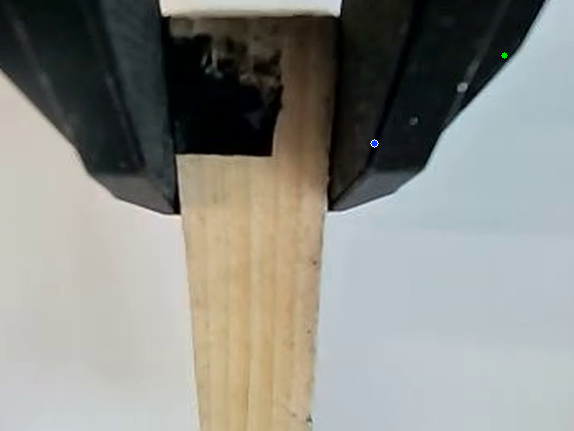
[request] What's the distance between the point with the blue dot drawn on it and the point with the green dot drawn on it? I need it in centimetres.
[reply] About 1.8 centimetres.
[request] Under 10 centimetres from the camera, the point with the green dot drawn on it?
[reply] Yes.
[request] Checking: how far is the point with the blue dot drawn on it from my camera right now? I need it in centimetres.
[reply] About 7.0 centimetres.
